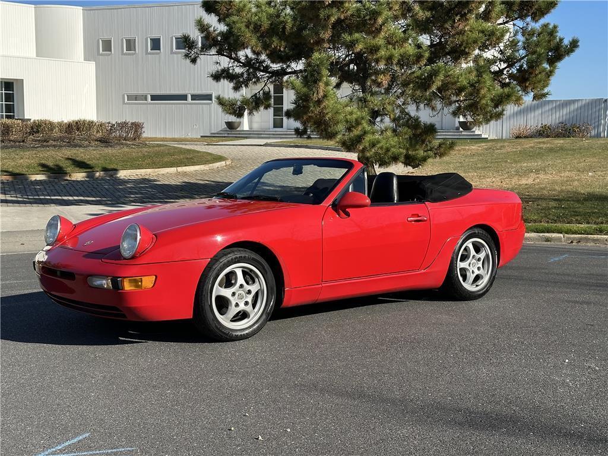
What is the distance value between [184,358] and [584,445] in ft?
8.77

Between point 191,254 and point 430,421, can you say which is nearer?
point 430,421

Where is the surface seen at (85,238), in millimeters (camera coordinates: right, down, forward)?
(-1723, 82, 5723)

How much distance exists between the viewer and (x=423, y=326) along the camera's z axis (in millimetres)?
6031

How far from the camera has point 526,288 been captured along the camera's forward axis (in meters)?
7.63

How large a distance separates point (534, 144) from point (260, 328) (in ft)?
87.7

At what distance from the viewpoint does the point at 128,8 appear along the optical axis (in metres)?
41.5

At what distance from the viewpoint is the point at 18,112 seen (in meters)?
38.7

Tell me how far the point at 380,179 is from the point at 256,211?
4.80 feet

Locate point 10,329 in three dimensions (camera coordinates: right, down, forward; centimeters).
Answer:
(-237, 82, 585)

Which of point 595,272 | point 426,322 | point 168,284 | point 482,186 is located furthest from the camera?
point 482,186

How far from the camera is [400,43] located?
14312 millimetres

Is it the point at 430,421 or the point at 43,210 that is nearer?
the point at 430,421

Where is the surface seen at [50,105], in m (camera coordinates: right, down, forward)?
(-13.80, -6.67, 39.41)

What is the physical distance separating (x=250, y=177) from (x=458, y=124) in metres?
32.0

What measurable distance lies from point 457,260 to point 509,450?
3.34 m

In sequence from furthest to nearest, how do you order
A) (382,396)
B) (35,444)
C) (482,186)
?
(482,186), (382,396), (35,444)

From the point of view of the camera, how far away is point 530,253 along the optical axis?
33.4ft

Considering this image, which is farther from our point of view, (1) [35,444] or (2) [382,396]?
(2) [382,396]

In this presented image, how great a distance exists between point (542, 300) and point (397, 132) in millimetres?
9145

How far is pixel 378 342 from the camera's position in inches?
218

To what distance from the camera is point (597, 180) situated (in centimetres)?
1950

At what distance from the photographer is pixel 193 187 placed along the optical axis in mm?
18766
